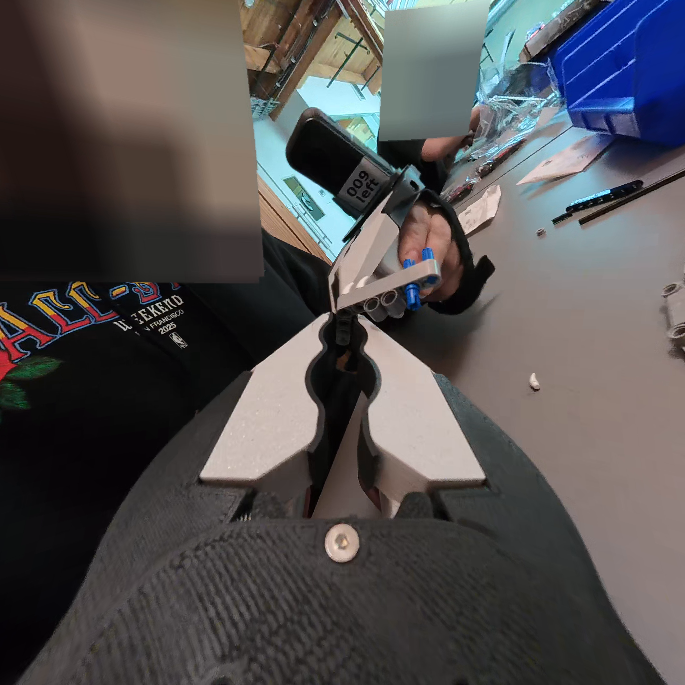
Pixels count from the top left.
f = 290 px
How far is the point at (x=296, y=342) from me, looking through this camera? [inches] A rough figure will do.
4 in or so.
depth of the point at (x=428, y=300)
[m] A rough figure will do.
Roughly 0.24 m.
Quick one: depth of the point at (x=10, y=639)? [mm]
Roughly 151 mm from the viewpoint.
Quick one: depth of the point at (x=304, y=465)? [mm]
Depth: 70 mm.
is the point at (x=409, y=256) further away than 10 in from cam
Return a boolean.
False
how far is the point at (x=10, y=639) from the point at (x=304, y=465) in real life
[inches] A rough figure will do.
Roughly 9 in.
